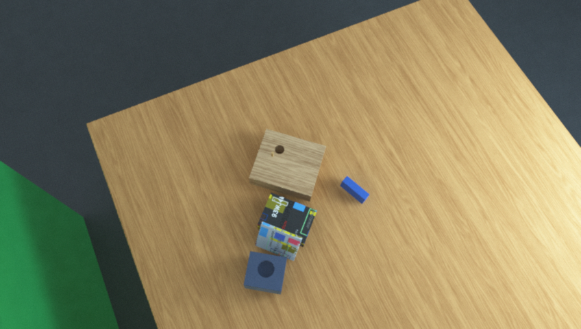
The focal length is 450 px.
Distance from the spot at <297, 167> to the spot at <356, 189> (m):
0.16 m
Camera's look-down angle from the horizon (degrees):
68 degrees
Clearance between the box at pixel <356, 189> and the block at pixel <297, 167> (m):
0.06 m
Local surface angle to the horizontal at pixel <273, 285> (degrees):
0 degrees
